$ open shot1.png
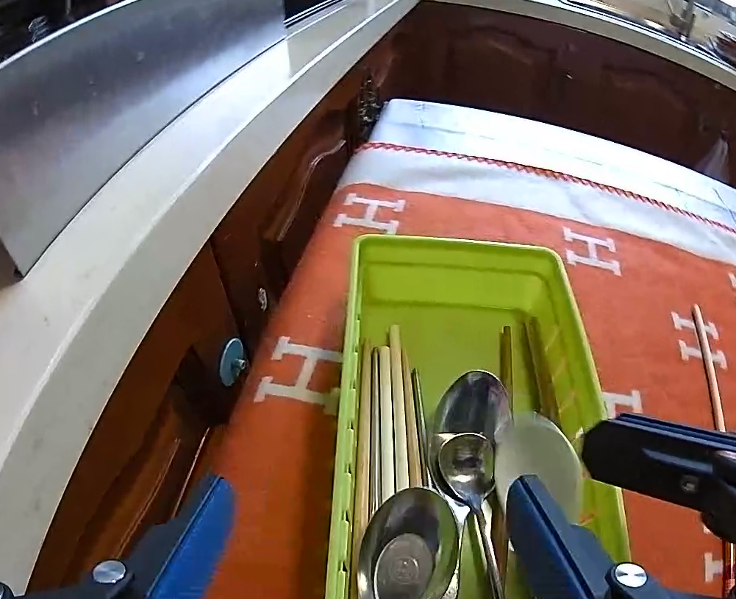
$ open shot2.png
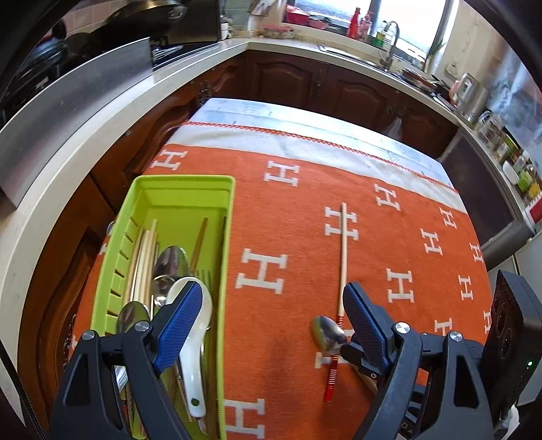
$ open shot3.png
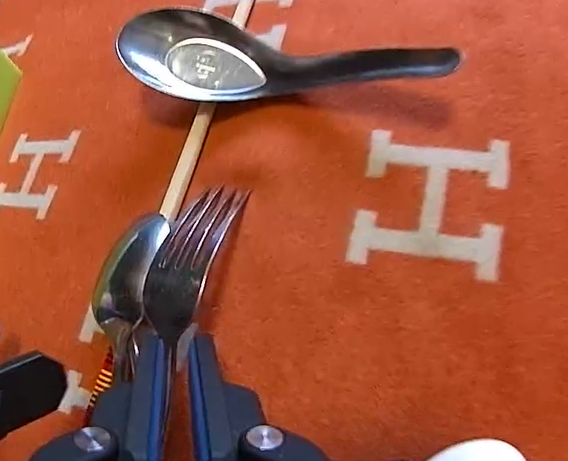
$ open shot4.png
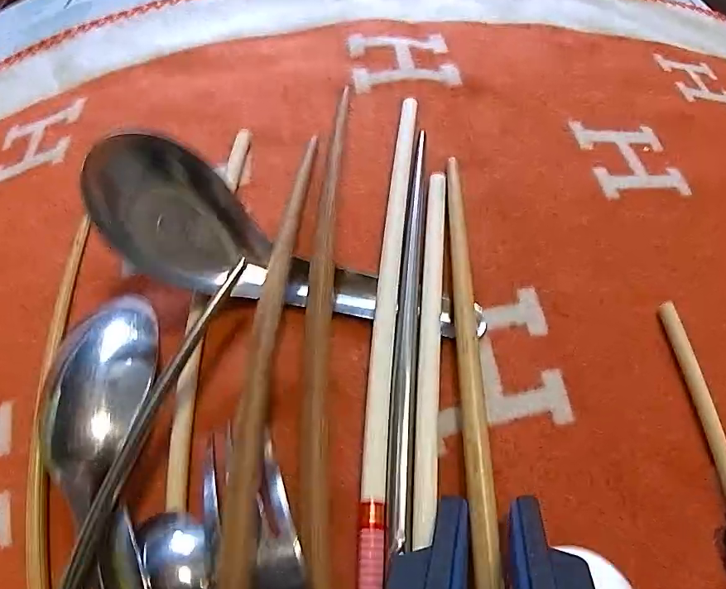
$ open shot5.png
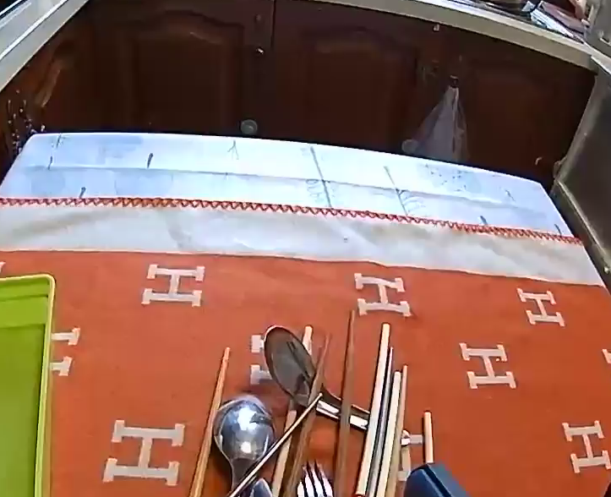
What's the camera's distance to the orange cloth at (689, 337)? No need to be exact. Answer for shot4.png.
The depth is 15 cm.
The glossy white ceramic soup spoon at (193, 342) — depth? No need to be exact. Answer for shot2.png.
Depth: 15 cm.
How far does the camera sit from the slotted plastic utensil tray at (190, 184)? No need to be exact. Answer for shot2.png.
Estimated at 21 cm.
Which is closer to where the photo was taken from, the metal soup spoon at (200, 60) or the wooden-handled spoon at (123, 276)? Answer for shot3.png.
The wooden-handled spoon, by the look of it.
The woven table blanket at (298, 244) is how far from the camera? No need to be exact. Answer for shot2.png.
Close to 23 cm.
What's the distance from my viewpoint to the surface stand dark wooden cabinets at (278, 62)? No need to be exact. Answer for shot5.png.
Somewhere near 101 cm.
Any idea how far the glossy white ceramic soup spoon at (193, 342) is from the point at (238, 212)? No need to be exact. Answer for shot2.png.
That's roughly 15 cm.
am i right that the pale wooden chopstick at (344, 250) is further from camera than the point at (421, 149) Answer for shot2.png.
No
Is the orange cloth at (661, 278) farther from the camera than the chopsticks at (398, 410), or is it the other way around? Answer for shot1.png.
The orange cloth, I'd say.
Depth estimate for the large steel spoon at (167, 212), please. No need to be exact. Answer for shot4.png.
The camera is 14 cm from the large steel spoon at (167, 212).
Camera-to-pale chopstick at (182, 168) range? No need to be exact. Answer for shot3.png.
It's roughly 16 cm from the lens.
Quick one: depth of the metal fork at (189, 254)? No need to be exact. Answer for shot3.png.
About 14 cm.
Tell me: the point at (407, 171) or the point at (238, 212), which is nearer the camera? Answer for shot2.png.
The nearer one is the point at (238, 212).
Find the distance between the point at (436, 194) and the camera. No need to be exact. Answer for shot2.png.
Somewhere near 34 cm.
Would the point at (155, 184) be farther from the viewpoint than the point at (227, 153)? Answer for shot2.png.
No
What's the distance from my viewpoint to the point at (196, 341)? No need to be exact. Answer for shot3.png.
It's 12 cm away.
